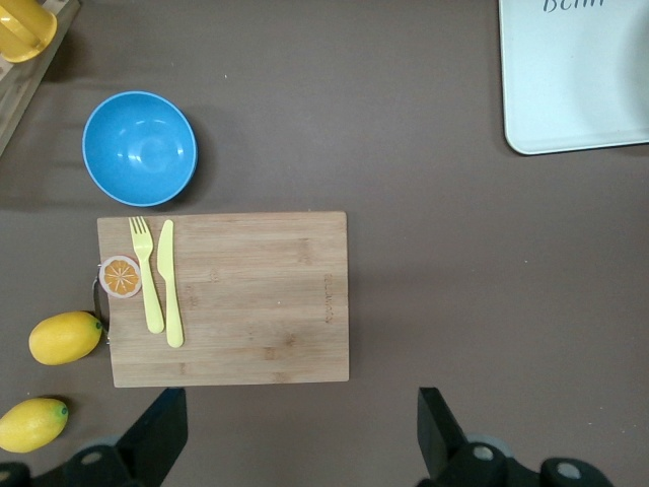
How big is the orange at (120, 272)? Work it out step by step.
Real size ≈ 5.6 cm
Edge pixels: (120, 256), (120, 297)
Apparent size = 297 - 256 = 41 px
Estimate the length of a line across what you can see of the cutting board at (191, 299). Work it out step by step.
Real size ≈ 32.3 cm
Edge pixels: (108, 302), (347, 296)
Apparent size = √((347 - 108)² + (302 - 296)²) = 239 px
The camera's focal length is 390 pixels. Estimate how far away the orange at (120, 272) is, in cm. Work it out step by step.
Distance = focal length · real size / apparent size = 390 · 5.6 / 41 = 53.3 cm
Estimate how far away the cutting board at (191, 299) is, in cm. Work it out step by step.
Distance = focal length · real size / apparent size = 390 · 32.3 / 239 = 52.7 cm
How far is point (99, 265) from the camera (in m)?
0.529
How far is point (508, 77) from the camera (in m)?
0.517
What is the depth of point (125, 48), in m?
0.502
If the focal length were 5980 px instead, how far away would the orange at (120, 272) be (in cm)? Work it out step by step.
Distance = focal length · real size / apparent size = 5980 · 5.6 / 41 = 816.8 cm
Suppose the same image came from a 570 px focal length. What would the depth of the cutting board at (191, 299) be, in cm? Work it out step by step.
Distance = focal length · real size / apparent size = 570 · 32.3 / 239 = 77.0 cm
